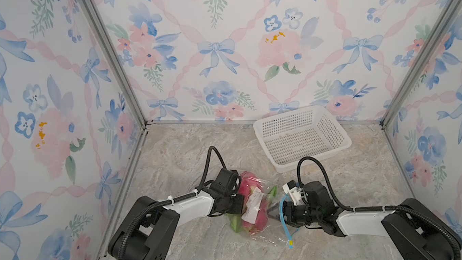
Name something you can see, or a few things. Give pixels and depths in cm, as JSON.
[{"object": "white plastic basket", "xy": [297, 139], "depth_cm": 115.6}]
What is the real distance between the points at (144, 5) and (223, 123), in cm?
57.3
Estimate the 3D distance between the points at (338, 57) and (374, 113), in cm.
39.0
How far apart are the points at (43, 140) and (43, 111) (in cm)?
7.5
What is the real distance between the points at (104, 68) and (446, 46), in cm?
124.3
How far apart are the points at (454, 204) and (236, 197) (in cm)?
72.7
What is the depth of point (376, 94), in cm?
113.6
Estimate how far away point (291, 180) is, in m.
0.87
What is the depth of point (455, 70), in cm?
85.0
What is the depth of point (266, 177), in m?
1.04
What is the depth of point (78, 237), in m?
0.80
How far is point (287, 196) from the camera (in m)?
0.84
